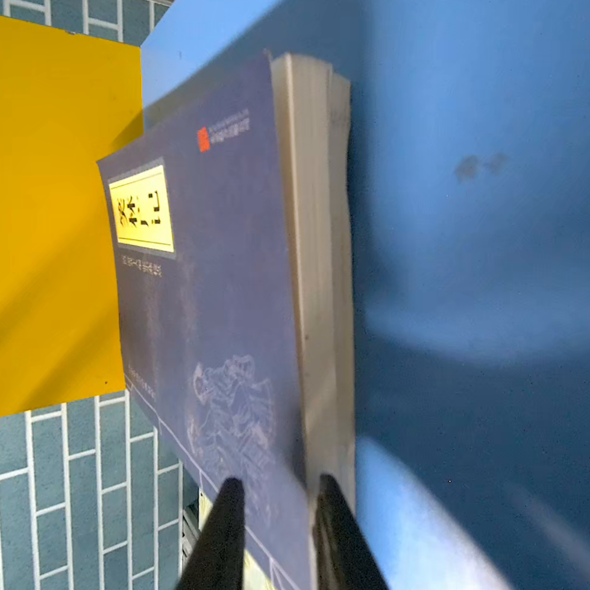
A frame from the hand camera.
The book at (224, 191) is fixed in place; which horizontal direction should the blue board at (586, 47) be shifted to reach it?
left

Answer down or up: on screen, which way is the blue board at (586, 47) from the book at (224, 191)?
up

to bring the blue board at (586, 47) to the book at (224, 191), closer to camera or farther from camera?
farther

